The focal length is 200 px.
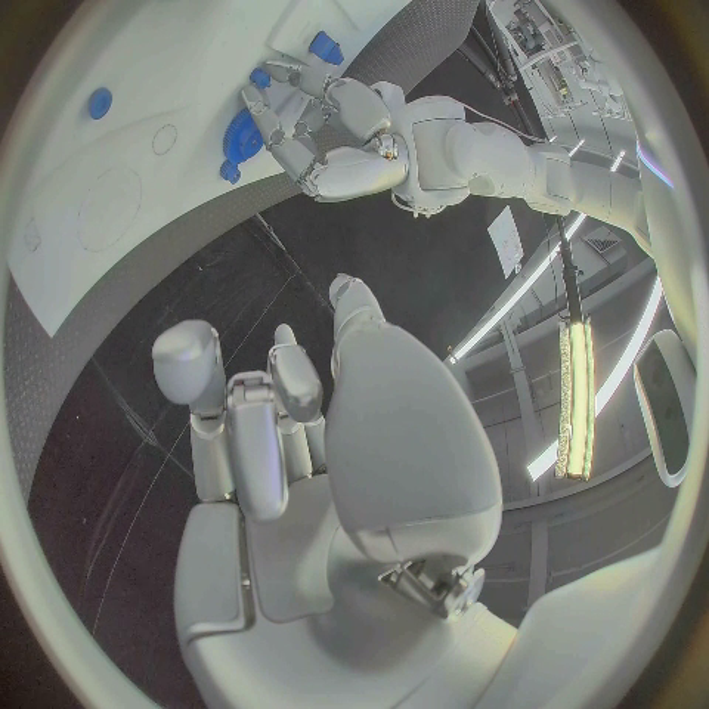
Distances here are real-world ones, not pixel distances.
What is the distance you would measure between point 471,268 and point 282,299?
39.37 inches

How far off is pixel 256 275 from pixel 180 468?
69.0 centimetres

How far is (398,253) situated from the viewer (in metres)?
0.936

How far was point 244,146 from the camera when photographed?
0.496ft

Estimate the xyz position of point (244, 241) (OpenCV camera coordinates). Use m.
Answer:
(-0.460, -0.399, 0.761)

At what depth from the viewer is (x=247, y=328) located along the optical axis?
747 millimetres

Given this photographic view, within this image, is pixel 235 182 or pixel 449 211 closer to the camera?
pixel 235 182

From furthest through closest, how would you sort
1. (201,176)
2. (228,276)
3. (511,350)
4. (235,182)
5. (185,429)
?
(511,350) > (228,276) > (185,429) > (235,182) > (201,176)

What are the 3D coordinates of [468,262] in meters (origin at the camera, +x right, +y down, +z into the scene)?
(0.653, -0.395, 0.915)

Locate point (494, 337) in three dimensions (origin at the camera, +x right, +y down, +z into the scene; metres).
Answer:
(2.160, -0.190, 2.477)

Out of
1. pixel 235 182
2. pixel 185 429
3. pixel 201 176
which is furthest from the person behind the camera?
pixel 185 429

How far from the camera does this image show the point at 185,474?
0.506 meters

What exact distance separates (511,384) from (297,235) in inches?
112.82

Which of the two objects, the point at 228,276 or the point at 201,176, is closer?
the point at 201,176

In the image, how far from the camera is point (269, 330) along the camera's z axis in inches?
32.30

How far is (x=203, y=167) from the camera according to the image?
0.140m

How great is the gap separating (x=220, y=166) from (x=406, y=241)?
0.908m

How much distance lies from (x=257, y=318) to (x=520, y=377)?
265.1cm

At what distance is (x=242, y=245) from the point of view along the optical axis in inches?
29.65

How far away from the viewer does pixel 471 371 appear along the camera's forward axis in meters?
2.719

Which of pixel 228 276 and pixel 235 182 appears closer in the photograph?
pixel 235 182

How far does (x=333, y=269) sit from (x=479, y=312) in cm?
87.3

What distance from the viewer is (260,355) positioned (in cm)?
77.7
